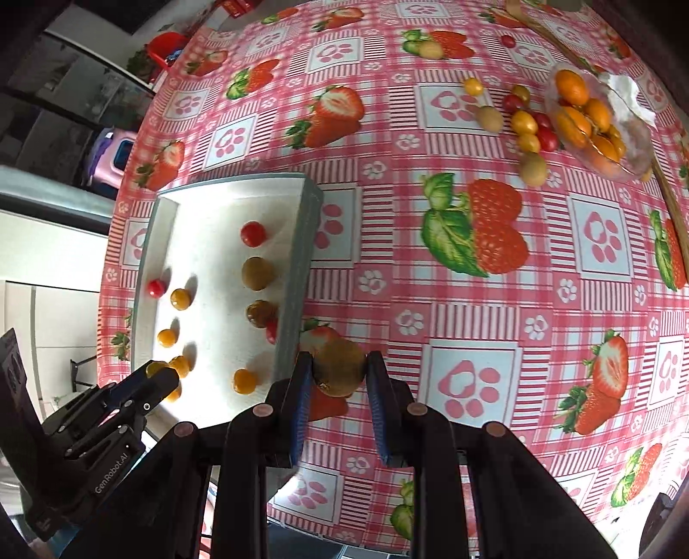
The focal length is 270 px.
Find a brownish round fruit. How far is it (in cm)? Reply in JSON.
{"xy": [257, 270], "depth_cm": 19.7}
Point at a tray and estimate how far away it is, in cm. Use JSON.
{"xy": [194, 247], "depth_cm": 25.2}
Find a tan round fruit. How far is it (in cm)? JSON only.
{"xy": [489, 117], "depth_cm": 15.3}
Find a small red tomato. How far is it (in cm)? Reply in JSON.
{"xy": [252, 233], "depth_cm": 20.7}
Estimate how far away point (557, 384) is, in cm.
13.9
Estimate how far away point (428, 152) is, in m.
0.186
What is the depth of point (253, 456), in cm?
5.6
